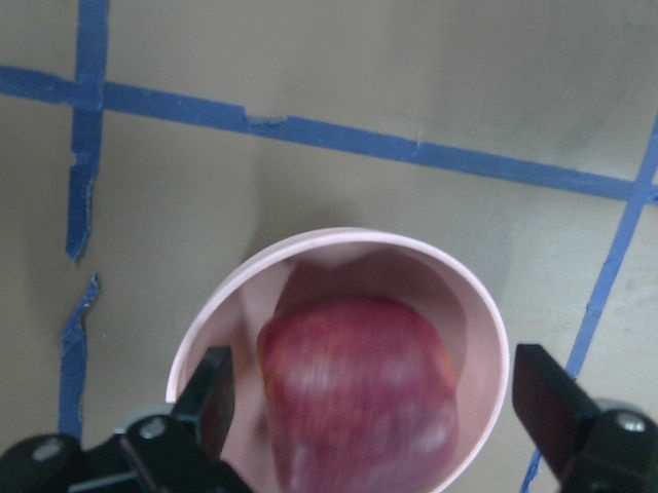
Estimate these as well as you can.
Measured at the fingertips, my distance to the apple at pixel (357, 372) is 0.7 cm.
